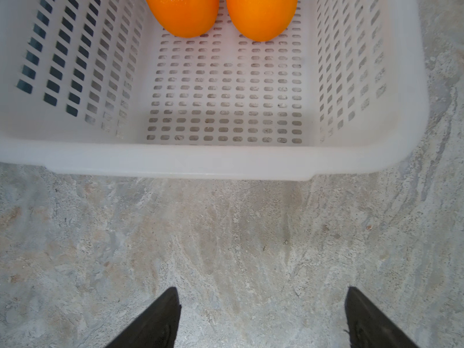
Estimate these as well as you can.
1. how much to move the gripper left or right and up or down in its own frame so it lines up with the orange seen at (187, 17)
left 7.6 centimeters, up 14.1 centimeters
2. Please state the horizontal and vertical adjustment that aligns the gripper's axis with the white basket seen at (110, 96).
left 14.7 centimeters, up 7.5 centimeters
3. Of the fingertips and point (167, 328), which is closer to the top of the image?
the fingertips
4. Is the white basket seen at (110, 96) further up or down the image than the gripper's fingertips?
up
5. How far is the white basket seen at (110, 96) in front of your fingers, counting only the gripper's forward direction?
14.2 centimeters
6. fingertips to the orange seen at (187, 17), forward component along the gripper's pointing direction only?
18.9 centimeters
